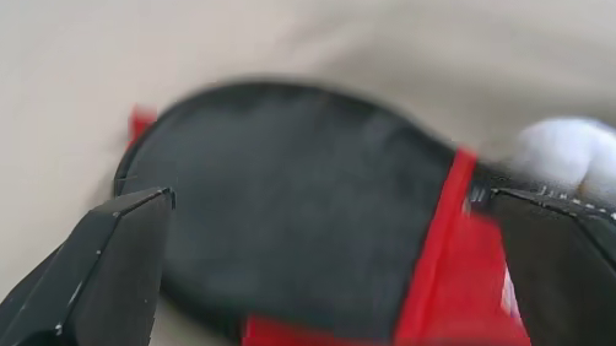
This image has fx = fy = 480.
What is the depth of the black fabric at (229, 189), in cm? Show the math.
Physical size ≈ 15.8 cm
Endpoints: (126, 154), (417, 255)
Size in pixels = √((417 − 126)² + (255 − 154)²) = 308 px
Depth = focal length × physical size ÷ size in pixels = 480 × 15.8 ÷ 308 = 24.6 cm
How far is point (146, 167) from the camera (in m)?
0.252
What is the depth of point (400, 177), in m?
0.260
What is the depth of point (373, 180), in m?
0.258
